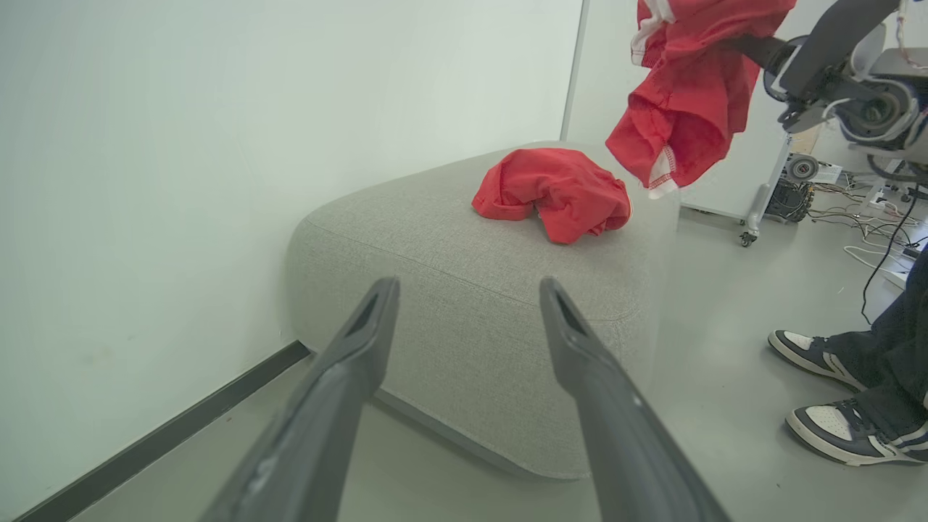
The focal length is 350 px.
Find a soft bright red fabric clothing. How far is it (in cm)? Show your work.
Pixel: (552, 180)
Edge pixels: (490, 169), (628, 218)
Span in pixels = √((628 - 490)² + (218 - 169)²) = 146 px
Physical span ≈ 20.6 cm
Distance = focal length · physical span / span in pixels = 350 · 20.6 / 146 = 49.4 cm
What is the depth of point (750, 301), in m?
1.046
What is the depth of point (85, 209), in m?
0.368
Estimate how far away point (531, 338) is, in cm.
39.5
